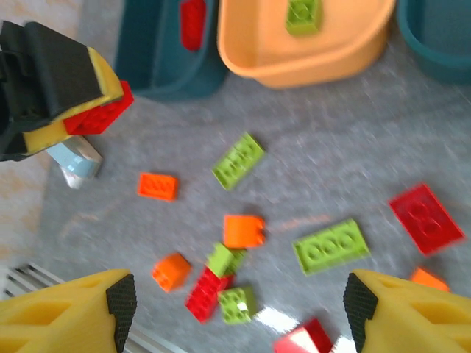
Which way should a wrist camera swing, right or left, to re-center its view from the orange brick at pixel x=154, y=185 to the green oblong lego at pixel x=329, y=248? Right
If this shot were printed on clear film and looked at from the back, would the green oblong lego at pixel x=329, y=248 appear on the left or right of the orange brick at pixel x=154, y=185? Left
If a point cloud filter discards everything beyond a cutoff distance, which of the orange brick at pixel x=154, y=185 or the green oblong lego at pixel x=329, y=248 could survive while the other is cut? The green oblong lego
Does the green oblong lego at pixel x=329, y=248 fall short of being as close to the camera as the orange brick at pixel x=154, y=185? No
